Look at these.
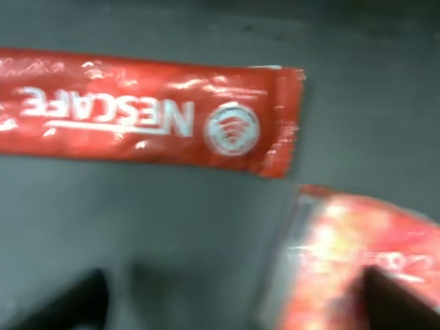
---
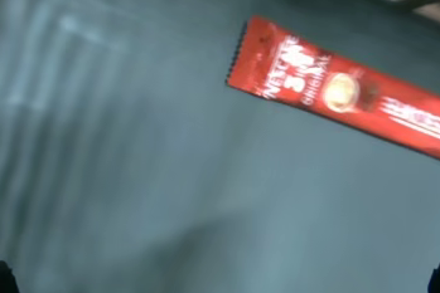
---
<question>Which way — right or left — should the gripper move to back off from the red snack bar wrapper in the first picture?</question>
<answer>right</answer>
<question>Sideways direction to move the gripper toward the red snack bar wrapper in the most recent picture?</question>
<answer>right</answer>
